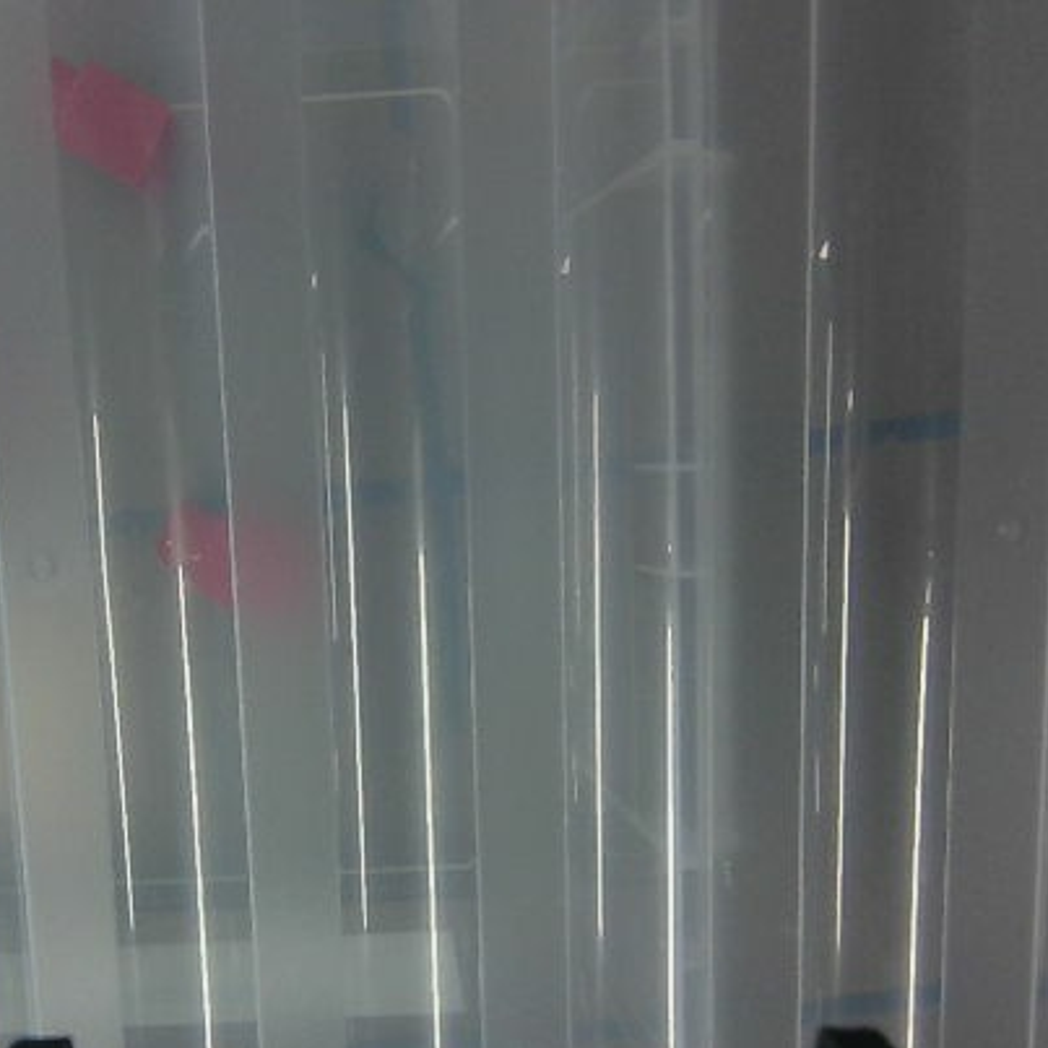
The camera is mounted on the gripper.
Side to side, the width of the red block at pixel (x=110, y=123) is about 3.0 cm.
